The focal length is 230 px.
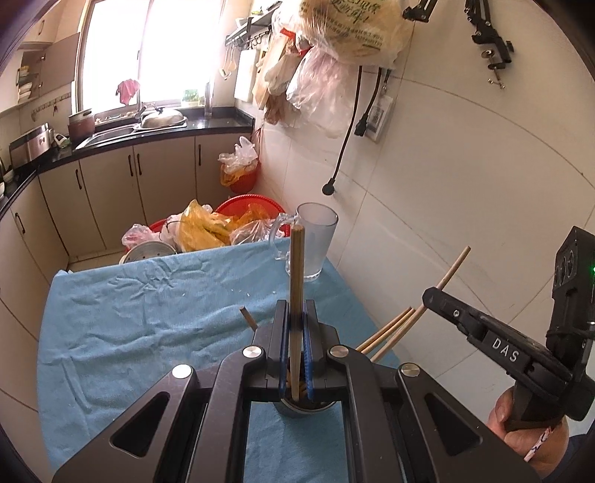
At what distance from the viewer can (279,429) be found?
254 mm

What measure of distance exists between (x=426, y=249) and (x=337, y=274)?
8.30 inches

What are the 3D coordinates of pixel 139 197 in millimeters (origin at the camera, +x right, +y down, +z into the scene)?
(-950, -306, 1128)

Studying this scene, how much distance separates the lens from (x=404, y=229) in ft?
1.52

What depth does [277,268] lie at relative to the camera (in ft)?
1.65

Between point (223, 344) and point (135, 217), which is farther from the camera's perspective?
point (135, 217)

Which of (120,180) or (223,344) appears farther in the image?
(120,180)

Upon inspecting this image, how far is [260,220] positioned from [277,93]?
494 millimetres

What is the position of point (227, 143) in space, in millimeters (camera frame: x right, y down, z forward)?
(-398, -606, 1190)

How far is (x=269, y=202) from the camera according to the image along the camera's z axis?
875 mm

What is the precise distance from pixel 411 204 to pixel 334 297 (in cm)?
25.7

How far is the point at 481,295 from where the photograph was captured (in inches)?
12.23

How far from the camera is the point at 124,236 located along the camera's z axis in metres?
0.67

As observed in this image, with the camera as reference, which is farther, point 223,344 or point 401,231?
point 401,231

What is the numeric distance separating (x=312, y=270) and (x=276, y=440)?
33.9 cm

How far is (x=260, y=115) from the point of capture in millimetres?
1077

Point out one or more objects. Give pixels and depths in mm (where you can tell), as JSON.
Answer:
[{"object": "tiled wall", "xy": [465, 186], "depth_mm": 314}, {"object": "dark round utensil holder", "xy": [303, 407], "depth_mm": 215}, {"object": "blue cloth", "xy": [149, 316], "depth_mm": 343}, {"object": "clear glass mug", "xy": [314, 242]}, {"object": "wooden chopstick", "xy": [296, 282]}]

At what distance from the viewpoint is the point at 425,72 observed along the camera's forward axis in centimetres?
29.9
